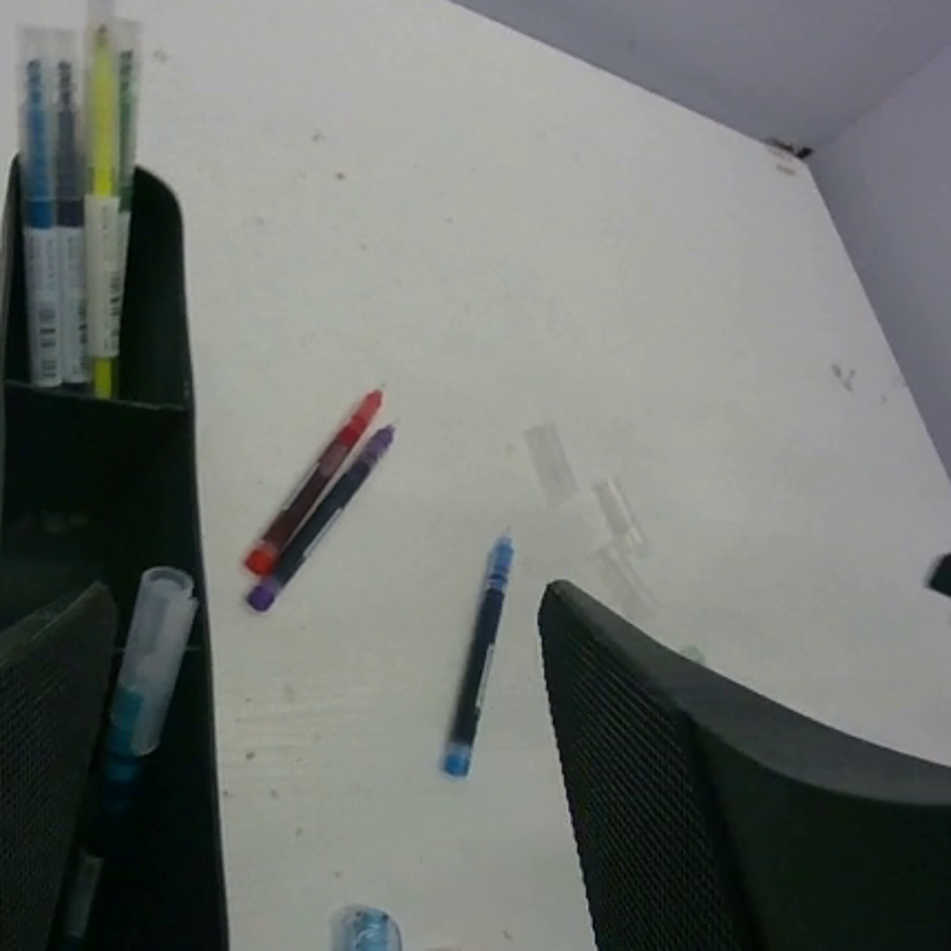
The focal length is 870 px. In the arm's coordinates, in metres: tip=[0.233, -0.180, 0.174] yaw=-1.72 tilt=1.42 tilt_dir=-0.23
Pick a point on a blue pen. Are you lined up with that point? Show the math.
Blue pen: at (500, 556)
Spot straight below the gripper: (172, 761)
Gap right in the picture ≈ 0.166 m
Gap up in the picture ≈ 0.134 m
Picture right, in the arm's axes = (cos(yaw), sin(yaw)) = (cos(-1.72), sin(-1.72)) = (-0.149, -0.989)
Picture up, in the arm's axes = (-sin(yaw), cos(yaw)) = (0.989, -0.149)
Move = gap right × picture right + gap up × picture up = 0.166 × (-0.149, -0.989) + 0.134 × (0.989, -0.149) = (0.108, -0.184) m
Goal = tip + move = (0.233, -0.180) + (0.108, -0.184) = (0.341, -0.364) m
Length of the move = √(0.108² + (-0.184)²) = 0.213 m
Lined up (within 0.02 m)? 0.213 ≥ 0.02, so no
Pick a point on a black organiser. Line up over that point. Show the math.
Black organiser: at (89, 498)
Spot straight below the gripper: (172, 761)
Gap right in the picture ≈ -0.024 m
Gap up in the picture ≈ 0.094 m
Picture right, in the arm's axes = (cos(yaw), sin(yaw)) = (cos(-1.72), sin(-1.72)) = (-0.149, -0.989)
Picture up, in the arm's axes = (-sin(yaw), cos(yaw)) = (0.989, -0.149)
Move = gap right × picture right + gap up × picture up = -0.024 × (-0.149, -0.989) + 0.094 × (0.989, -0.149) = (0.097, 0.010) m
Goal = tip + move = (0.233, -0.180) + (0.097, 0.010) = (0.330, -0.170) m
Length of the move = √(0.097² + 0.010²) = 0.098 m
Lined up before the move (within 0.02 m)? 0.098 ≥ 0.02, so no
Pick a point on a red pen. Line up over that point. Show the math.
Red pen: at (319, 476)
Spot straight below the gripper: (172, 761)
Gap right in the picture ≈ 0.071 m
Gap up in the picture ≈ 0.147 m
Picture right, in the arm's axes = (cos(yaw), sin(yaw)) = (cos(-1.72), sin(-1.72)) = (-0.149, -0.989)
Picture up, in the arm's axes = (-sin(yaw), cos(yaw)) = (0.989, -0.149)
Move = gap right × picture right + gap up × picture up = 0.071 × (-0.149, -0.989) + 0.147 × (0.989, -0.149) = (0.135, -0.092) m
Goal = tip + move = (0.233, -0.180) + (0.135, -0.092) = (0.368, -0.272) m
Length of the move = √(0.135² + (-0.092)²) = 0.163 m
Lined up before the move (within 0.02 m)? 0.163 ≥ 0.02, so no
